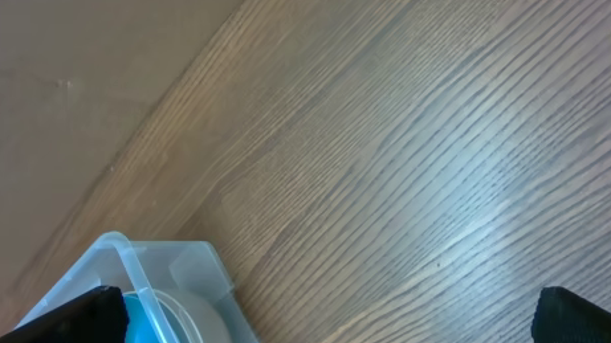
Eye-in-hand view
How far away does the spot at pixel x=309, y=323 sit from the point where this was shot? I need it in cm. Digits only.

46.7

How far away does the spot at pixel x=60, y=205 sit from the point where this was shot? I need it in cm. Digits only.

64.4

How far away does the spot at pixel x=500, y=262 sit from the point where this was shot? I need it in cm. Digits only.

37.4

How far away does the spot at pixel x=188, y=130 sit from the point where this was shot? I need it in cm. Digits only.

56.4

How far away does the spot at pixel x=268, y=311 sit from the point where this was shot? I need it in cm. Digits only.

49.3

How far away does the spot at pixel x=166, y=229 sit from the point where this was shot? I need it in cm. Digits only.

57.7

